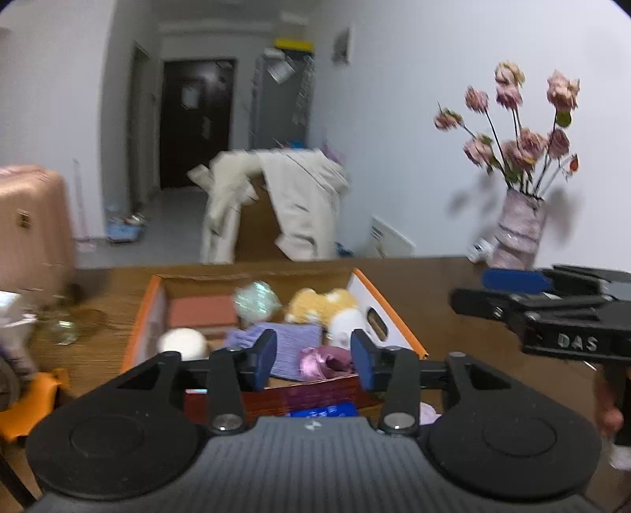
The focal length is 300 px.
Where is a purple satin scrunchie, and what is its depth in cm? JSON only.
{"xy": [325, 361], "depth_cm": 30.3}
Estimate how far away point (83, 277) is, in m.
0.49
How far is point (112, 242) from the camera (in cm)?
230.6
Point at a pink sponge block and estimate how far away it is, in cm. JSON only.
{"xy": [198, 310], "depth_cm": 40.6}
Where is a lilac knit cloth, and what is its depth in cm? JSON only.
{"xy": [294, 341], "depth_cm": 37.0}
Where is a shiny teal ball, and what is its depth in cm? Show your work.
Location: (256, 299)
Endpoints: (235, 312), (276, 295)
Size in the image = sqrt((276 - 235)**2 + (312 - 295)**2) = 44 px
Actual size ~ 6.5 cm
Distance = focal length * actual size / size in the image = 300 * 6.5 / 44 = 44.3 cm
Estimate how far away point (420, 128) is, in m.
1.14
